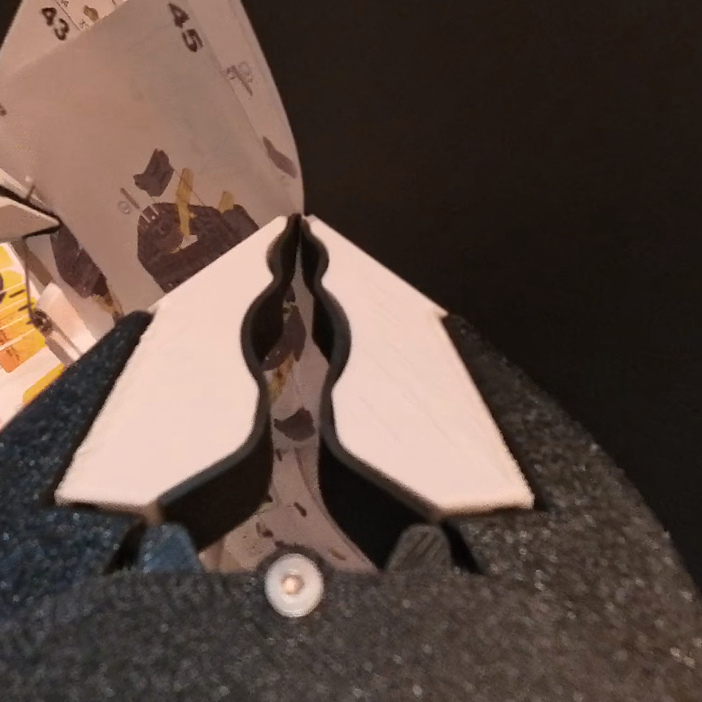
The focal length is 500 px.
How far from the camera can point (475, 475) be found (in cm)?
7.3

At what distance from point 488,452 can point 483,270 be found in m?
0.078

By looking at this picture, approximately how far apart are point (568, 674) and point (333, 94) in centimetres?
12.9

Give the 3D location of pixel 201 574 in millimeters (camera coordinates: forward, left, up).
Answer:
(57, 16, -23)

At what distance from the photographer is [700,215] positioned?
0.385 feet

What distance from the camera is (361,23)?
118 mm

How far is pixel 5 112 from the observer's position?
177 millimetres

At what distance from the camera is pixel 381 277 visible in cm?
10.6

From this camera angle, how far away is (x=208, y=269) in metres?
0.105

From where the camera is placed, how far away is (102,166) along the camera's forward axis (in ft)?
0.557

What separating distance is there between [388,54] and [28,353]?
0.324 meters

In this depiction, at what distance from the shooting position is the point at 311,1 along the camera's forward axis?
119 mm

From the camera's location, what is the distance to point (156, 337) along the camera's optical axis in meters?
0.088

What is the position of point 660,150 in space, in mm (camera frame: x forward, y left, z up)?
(112, -69, 46)

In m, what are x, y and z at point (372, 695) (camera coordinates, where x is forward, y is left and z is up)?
(0.051, -0.001, -0.030)
